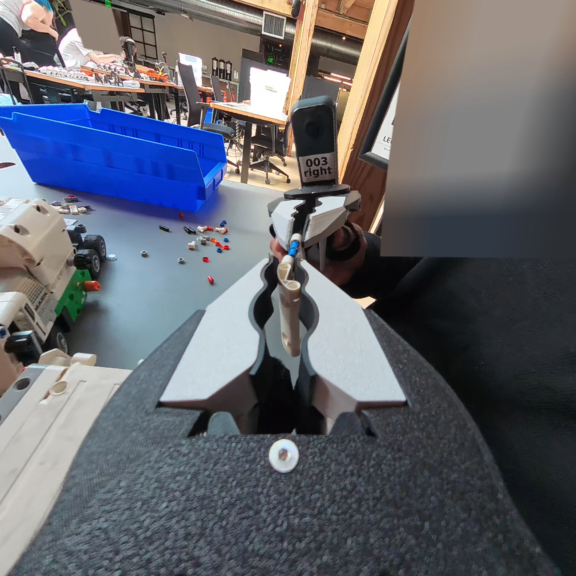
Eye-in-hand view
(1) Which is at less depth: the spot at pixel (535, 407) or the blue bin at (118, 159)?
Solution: spot at pixel (535, 407)
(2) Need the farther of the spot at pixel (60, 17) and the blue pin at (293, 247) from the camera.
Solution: spot at pixel (60, 17)
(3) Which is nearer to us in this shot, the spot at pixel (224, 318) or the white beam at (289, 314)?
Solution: spot at pixel (224, 318)
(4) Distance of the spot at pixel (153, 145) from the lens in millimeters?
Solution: 362
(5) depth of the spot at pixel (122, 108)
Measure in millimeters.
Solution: 3140
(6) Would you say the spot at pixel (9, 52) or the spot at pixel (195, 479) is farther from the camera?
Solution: spot at pixel (9, 52)
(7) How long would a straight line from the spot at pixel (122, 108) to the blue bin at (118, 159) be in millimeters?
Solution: 3967
